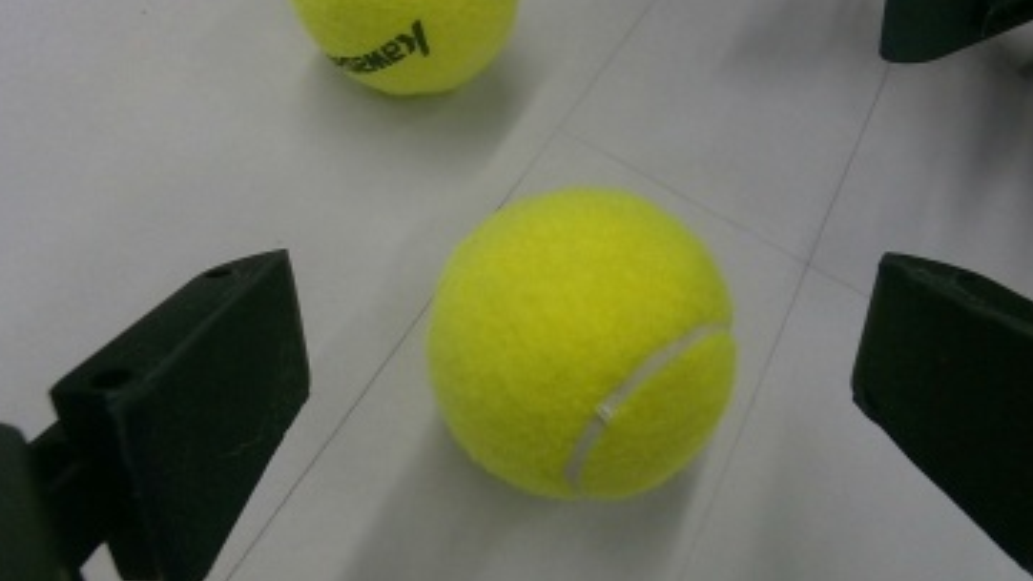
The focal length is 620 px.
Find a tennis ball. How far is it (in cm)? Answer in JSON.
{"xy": [579, 344], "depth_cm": 10.8}
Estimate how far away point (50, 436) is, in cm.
6.4
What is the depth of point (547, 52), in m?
0.222
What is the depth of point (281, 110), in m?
0.193
